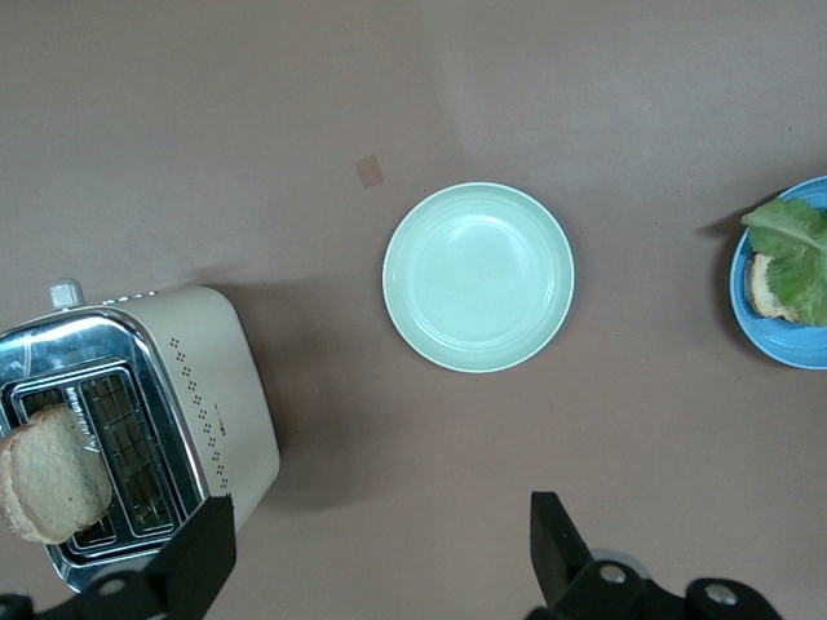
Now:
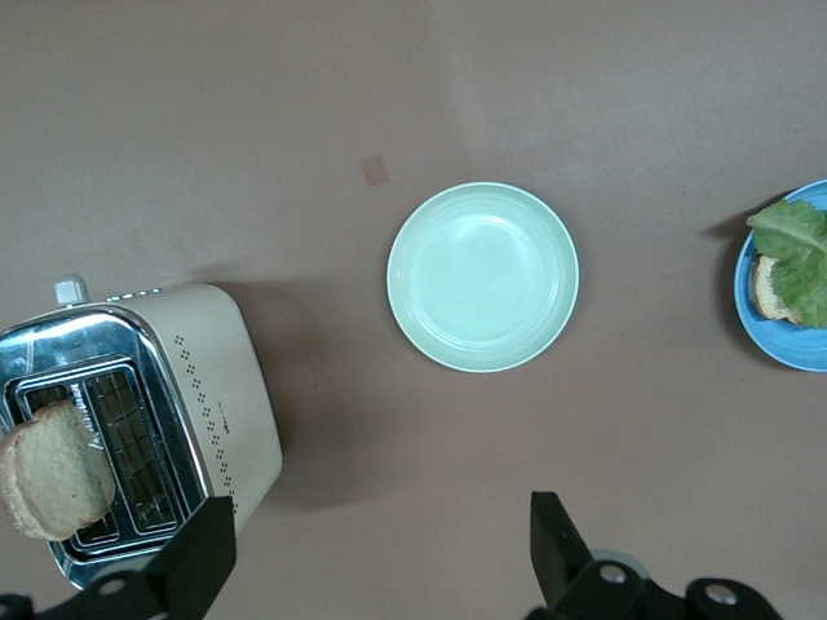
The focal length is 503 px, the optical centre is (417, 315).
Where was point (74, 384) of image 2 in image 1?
[69, 387]
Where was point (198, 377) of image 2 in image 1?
[194, 380]
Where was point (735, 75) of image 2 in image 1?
[729, 73]
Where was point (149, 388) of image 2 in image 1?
[144, 390]
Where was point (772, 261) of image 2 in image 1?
[767, 259]
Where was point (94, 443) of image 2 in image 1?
[91, 446]
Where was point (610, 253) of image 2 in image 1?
[606, 253]
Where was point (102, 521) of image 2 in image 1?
[99, 524]
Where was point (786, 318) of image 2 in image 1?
[782, 316]
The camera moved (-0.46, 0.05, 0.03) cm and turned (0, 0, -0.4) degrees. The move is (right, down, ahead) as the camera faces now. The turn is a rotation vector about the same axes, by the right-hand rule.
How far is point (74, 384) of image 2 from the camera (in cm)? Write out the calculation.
In image 1: (69, 387)
Lens distortion: small
Corrected for the turn = (69, 387) rotated by (0, 0, 0.4) degrees = (69, 385)
Parallax in x = 69 − 74 = -5 px, too small to triangulate
Estimated depth ≈ 39.4 cm
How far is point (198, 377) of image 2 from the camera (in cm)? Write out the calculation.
In image 1: (194, 380)
Lens distortion: small
Corrected for the turn = (194, 380) rotated by (0, 0, 0.4) degrees = (194, 378)
Parallax in x = 194 − 198 = -4 px, too small to triangulate
Estimated depth ≈ 43.1 cm
